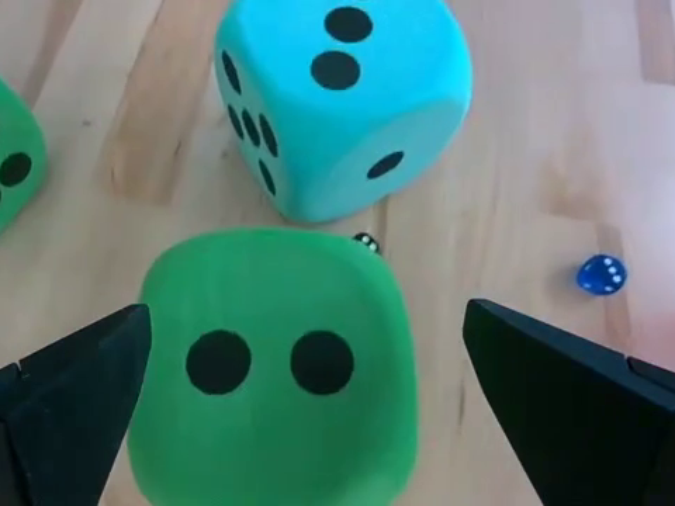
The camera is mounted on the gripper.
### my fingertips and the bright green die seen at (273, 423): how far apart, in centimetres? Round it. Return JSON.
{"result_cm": 3}

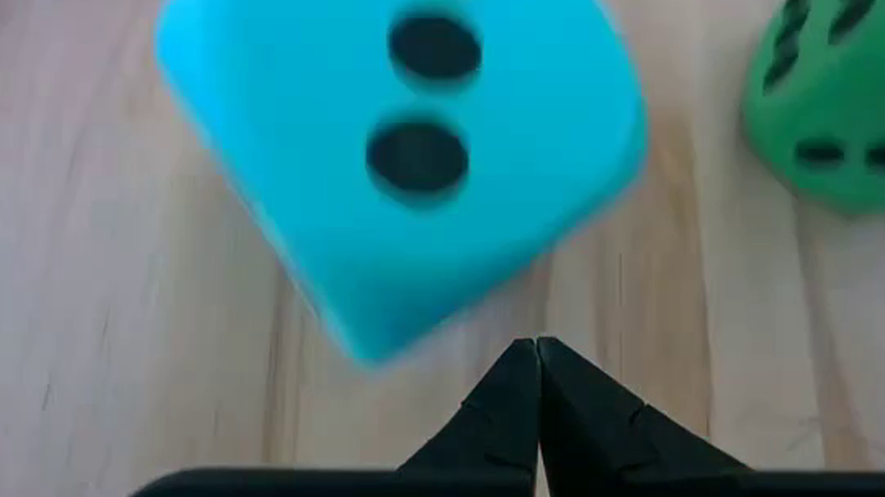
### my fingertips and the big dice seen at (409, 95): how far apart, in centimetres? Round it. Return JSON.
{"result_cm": 6}

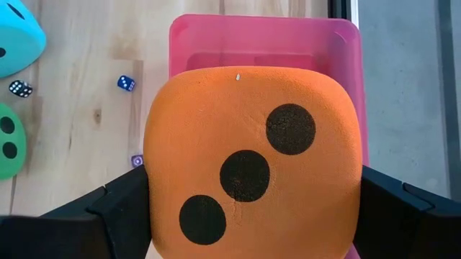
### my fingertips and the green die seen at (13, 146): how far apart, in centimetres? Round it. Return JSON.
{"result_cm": 26}

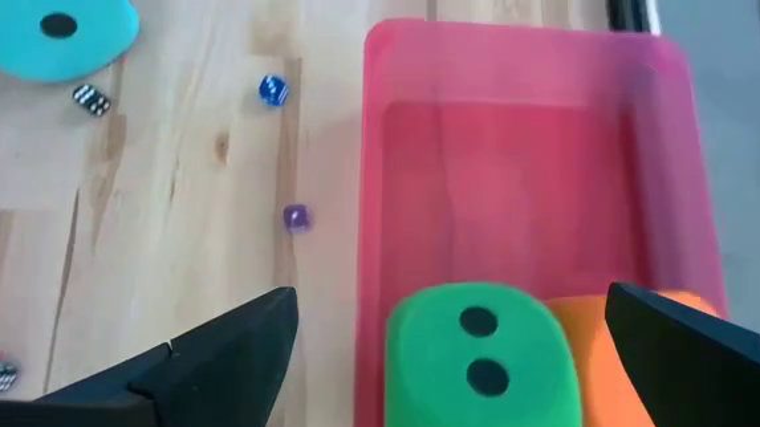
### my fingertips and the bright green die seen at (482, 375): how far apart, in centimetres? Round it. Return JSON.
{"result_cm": 8}

